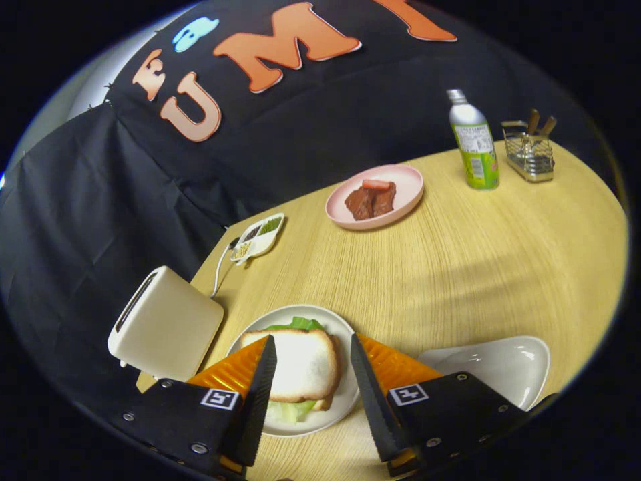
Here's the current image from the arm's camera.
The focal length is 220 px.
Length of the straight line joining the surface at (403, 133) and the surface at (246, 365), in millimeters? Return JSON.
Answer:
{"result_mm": 636}
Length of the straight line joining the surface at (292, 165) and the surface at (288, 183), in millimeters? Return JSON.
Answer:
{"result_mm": 92}
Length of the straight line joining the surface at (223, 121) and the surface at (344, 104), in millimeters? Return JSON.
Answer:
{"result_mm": 431}
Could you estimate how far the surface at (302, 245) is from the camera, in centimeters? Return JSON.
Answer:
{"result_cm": 43.4}
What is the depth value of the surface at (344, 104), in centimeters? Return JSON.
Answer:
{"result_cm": 48.2}
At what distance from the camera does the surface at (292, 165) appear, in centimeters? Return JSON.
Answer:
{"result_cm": 70.0}
